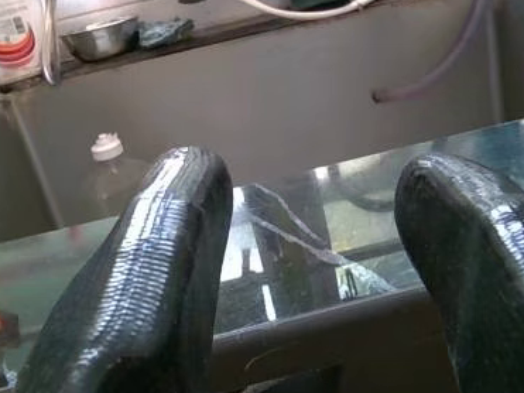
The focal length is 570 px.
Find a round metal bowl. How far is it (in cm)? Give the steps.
Pixel: (98, 43)
Opposite edges: (70, 51), (137, 28)
Size in the image = √((137 − 70)² + (51 − 28)²) = 71 px
Real size ≈ 7.1 cm
Distance from the camera = focal length × real size / size in the image = 570 × 7.1 / 71 = 57.0 cm
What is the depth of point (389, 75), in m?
0.605
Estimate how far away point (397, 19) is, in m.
0.587
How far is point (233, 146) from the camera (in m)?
0.613
